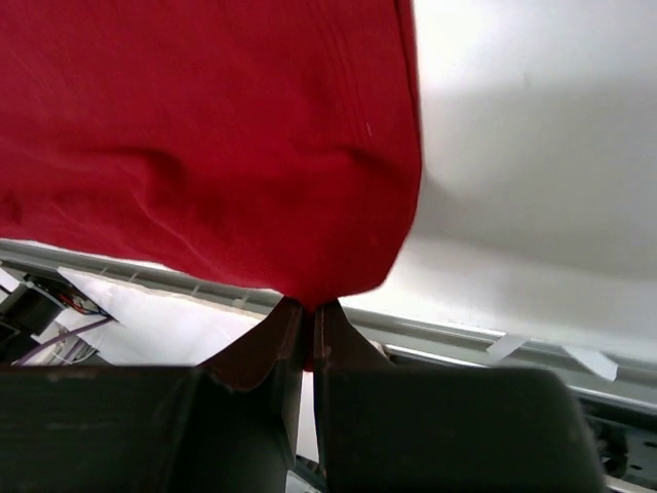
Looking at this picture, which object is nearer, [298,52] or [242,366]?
[242,366]

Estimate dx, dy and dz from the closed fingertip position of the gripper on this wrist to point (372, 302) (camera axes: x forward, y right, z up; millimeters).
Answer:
(93, 32, -13)

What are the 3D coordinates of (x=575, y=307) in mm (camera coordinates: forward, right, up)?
(174, 107, -24)

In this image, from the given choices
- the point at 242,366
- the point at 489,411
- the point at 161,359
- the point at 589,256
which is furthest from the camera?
the point at 161,359

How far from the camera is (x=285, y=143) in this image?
15.2 centimetres

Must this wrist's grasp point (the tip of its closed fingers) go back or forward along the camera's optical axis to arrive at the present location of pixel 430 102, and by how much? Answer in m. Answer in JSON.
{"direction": "back", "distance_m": 0.022}

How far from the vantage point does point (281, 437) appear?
0.083 m

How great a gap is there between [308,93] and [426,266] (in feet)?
0.331

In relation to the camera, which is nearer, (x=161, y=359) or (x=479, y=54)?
(x=479, y=54)

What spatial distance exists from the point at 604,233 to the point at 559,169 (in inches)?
1.25

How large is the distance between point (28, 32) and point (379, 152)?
151mm

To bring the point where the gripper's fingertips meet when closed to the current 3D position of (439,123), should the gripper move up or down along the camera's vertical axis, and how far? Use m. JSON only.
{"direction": "up", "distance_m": 0.059}

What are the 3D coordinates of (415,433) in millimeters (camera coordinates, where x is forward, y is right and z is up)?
(31, 7, -14)

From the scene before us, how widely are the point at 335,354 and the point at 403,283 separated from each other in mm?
135

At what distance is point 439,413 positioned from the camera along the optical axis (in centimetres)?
3.2

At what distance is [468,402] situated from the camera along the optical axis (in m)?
0.032

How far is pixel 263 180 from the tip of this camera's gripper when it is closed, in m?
0.058

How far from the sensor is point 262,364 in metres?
0.078

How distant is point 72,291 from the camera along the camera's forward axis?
523 millimetres

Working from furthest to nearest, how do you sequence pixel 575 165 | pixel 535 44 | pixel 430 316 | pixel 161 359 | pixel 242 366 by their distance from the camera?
pixel 161 359 → pixel 430 316 → pixel 575 165 → pixel 535 44 → pixel 242 366

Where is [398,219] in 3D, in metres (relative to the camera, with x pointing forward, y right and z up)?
(0.153, 0.027, 0.013)

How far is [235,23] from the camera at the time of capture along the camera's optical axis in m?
0.121

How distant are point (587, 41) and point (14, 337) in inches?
25.05

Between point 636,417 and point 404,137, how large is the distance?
0.651 ft

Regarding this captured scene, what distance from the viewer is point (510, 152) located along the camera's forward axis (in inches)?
5.10

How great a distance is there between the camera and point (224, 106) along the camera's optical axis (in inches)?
5.91
